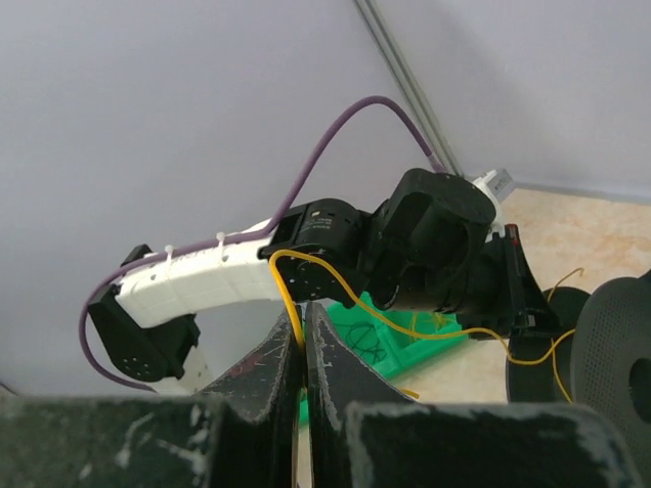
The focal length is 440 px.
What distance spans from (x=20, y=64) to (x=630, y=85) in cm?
93.2

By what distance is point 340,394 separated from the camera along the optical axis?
0.073 m

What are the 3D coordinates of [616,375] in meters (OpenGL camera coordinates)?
(0.241, -0.110, -0.367)

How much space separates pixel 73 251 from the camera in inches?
30.96

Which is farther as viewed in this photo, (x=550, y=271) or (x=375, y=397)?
(x=550, y=271)

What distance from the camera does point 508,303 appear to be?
0.390 m

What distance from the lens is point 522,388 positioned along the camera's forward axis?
39.2cm

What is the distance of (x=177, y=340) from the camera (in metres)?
0.483

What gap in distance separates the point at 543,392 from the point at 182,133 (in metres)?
0.718

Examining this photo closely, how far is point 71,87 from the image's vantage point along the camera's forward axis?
0.729 meters

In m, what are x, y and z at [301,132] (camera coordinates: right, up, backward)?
(-0.051, 0.233, -0.929)

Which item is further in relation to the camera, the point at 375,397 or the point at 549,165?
the point at 549,165

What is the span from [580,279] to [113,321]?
65.3cm

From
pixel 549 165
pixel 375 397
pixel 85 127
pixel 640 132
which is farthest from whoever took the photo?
pixel 549 165

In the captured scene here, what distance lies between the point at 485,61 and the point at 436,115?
8.74 inches

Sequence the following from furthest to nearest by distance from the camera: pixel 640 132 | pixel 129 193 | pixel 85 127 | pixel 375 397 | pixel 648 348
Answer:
pixel 129 193 → pixel 85 127 → pixel 640 132 → pixel 648 348 → pixel 375 397

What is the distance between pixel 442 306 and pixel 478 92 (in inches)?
25.66

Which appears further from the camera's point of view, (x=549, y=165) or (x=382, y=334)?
(x=549, y=165)

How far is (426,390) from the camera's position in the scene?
0.688 metres

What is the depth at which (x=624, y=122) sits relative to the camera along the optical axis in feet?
2.263

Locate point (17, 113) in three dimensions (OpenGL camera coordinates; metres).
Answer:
(-0.500, 0.213, -0.704)

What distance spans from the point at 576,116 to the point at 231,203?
645mm

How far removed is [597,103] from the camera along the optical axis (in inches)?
27.74
